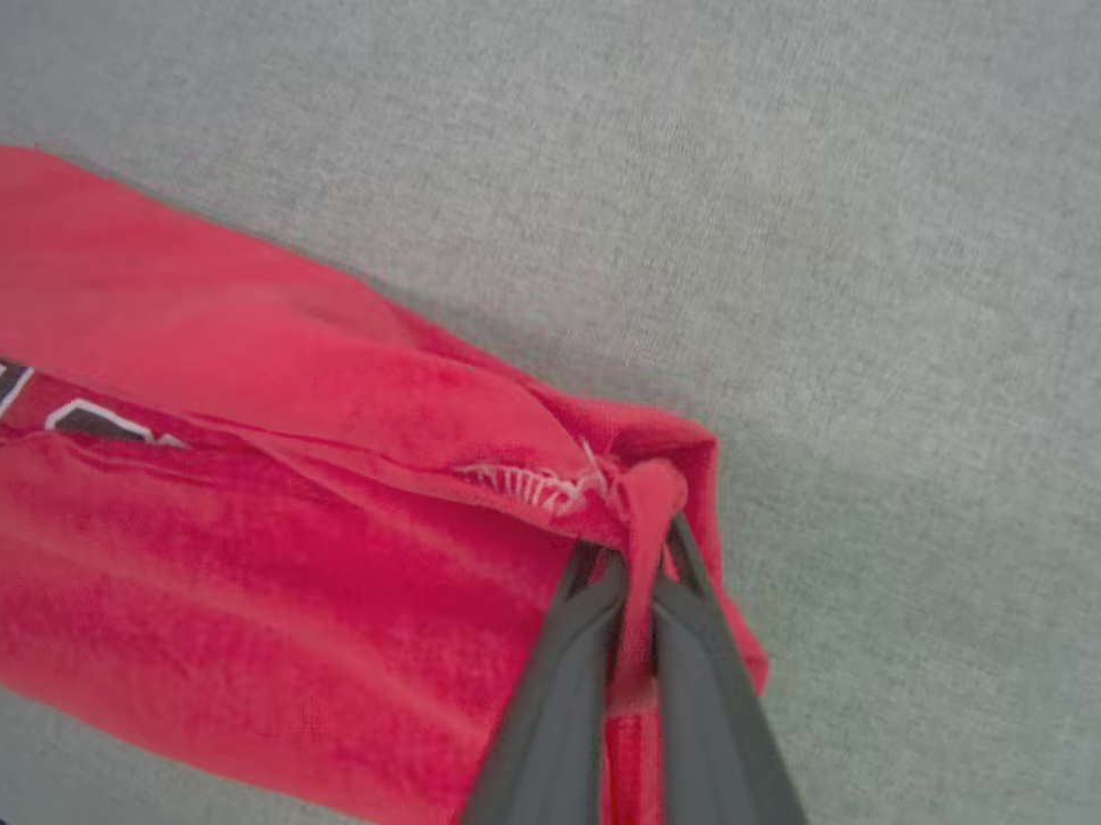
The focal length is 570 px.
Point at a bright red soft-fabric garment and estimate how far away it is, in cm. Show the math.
Position in the image: (247, 500)
Opposite edges: (146, 746), (336, 271)
Size in the image = sqrt((336 - 146)^2 + (746 - 271)^2) = 512 px
True size ≈ 14.2 cm
Distance from the camera = focal length * true size / size in the image = 570 * 14.2 / 512 = 15.8 cm
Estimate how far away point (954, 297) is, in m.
0.162
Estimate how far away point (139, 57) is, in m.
0.183
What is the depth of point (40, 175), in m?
0.168
